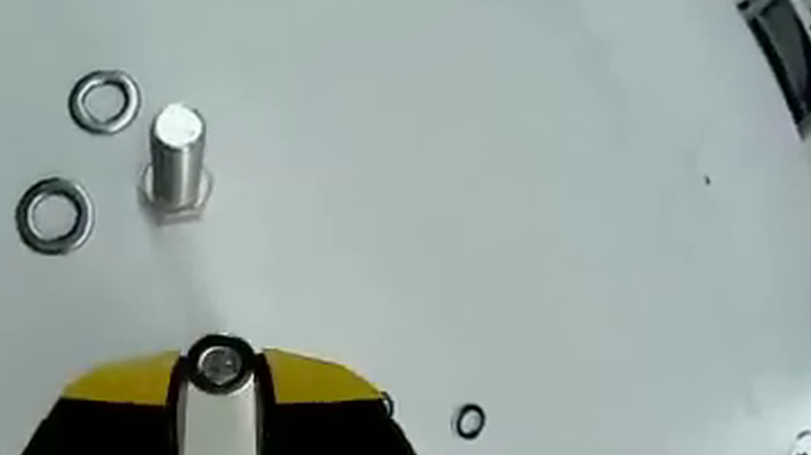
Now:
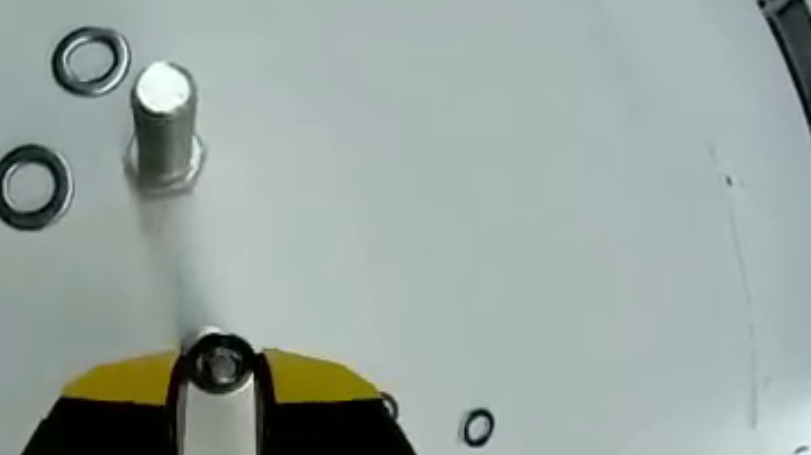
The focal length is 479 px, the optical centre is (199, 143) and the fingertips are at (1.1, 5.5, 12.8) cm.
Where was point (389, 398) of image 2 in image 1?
[387, 397]
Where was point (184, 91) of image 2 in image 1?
[196, 129]
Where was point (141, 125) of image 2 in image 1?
[156, 159]
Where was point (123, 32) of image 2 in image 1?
[132, 75]
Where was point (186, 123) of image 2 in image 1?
[196, 156]
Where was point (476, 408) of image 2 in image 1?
[467, 403]
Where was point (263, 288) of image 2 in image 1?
[266, 299]
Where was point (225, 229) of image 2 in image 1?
[231, 249]
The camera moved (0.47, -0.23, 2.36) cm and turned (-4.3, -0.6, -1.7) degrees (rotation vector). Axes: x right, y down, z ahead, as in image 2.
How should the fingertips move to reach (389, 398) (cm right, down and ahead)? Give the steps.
Same point in image 1: (387, 397)
Lens distortion: large, but it has little effect on this depth
Without the rotation = (387, 397) rotated by (4.3, 0.6, 1.7) degrees = (379, 359)
Shift in y = 359 − 398 = -39 px
Pixels from centre = 359 − 143 = 216 px
Depth = (focal length × move down − pixels from centre × move ahead) ÷ shift = (479 × (-0.23) − 216 × 2.36) ÷ (-39) = (-110.17 − 509.76) ÷ (-39) = -619.93 ÷ (-39) = 15.9 cm
Right of the camera ≈ 7.5 cm
Down from the camera ≈ 10.1 cm
Offset = (right, down, depth) − fingertips = (7.5, 10.1, 15.9) − (1.1, 5.5, 12.8) = (6.4, 4.6, 3.1) cm
Between the fingers? no
